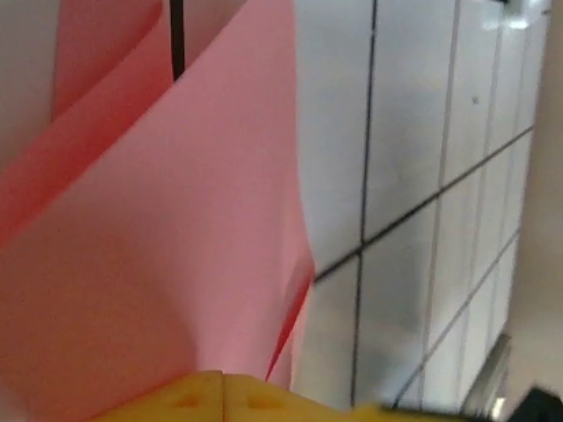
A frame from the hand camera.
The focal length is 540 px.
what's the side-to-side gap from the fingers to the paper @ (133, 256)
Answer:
left 1.6 centimetres
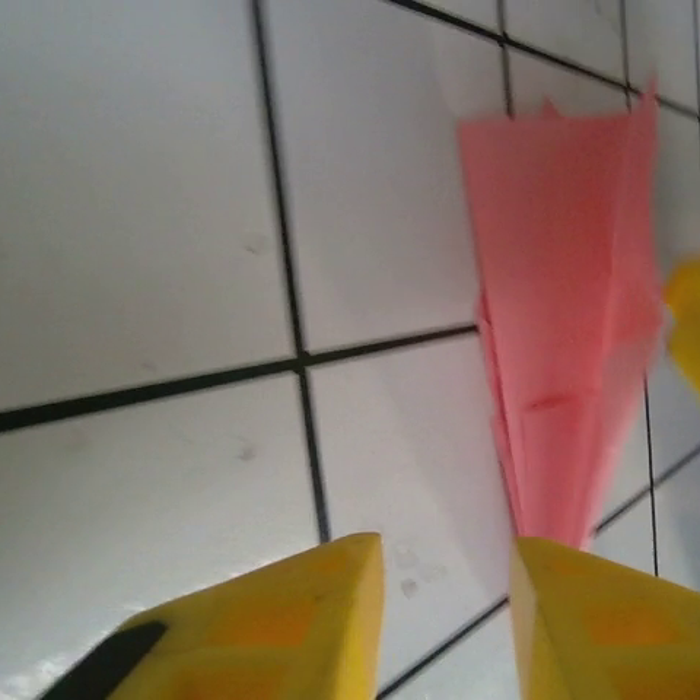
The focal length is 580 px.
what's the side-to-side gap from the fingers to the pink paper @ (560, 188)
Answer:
right 4.8 centimetres
